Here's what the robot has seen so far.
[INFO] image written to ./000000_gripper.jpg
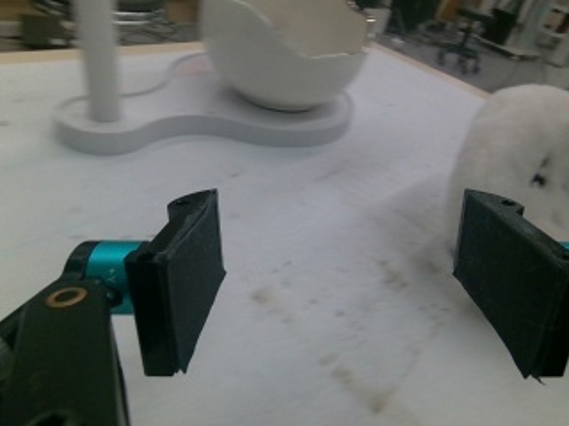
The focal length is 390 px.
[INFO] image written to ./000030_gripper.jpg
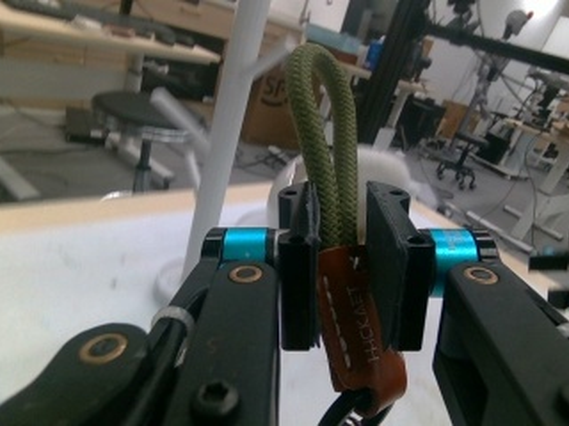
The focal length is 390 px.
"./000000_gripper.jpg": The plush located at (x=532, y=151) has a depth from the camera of 0.208 m.
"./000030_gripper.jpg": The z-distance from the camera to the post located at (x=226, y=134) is 0.259 m.
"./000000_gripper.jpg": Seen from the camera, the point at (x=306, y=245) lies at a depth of 0.219 m.
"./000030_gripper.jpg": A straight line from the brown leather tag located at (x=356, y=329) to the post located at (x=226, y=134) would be 0.191 m long.
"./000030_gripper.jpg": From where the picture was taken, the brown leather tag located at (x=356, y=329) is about 0.097 m away.
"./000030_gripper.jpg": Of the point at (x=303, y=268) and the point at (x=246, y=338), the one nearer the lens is the point at (x=246, y=338).
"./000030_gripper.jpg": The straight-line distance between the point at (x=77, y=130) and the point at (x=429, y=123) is 3.178 m.
